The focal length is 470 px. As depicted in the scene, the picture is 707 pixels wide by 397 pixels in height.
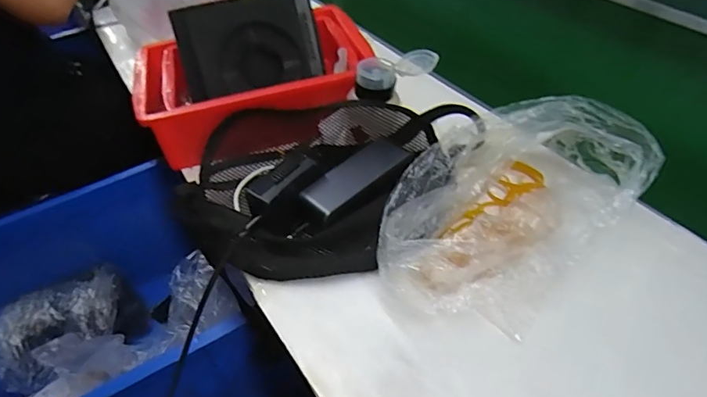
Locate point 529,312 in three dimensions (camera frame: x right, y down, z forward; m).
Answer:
(0.150, 0.098, 0.399)

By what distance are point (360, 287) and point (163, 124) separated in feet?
0.950

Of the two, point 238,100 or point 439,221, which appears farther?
point 238,100

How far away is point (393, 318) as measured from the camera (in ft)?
1.339

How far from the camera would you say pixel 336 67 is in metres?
0.592

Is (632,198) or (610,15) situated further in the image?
(610,15)

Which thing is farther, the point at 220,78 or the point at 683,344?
the point at 220,78

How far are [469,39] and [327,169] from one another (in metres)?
1.946

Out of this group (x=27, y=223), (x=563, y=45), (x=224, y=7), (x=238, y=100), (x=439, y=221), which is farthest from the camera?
(x=563, y=45)

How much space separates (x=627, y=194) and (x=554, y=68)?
1743 millimetres

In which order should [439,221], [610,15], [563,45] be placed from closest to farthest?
[439,221]
[610,15]
[563,45]

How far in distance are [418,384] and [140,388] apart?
379 millimetres

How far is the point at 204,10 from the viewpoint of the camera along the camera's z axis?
0.572 m

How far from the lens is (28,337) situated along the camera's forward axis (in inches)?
29.94

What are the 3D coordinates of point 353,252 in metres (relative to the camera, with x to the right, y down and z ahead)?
(0.000, 0.053, 0.453)

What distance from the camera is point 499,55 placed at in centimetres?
213.5

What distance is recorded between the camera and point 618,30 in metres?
1.672

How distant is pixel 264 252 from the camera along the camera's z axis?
45.5 cm

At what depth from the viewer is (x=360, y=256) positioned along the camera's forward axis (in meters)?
0.454

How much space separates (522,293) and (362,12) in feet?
4.429

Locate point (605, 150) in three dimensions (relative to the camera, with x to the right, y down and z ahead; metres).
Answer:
(0.247, -0.047, 0.458)

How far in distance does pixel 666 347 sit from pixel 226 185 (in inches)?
17.65

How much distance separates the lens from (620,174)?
0.425m
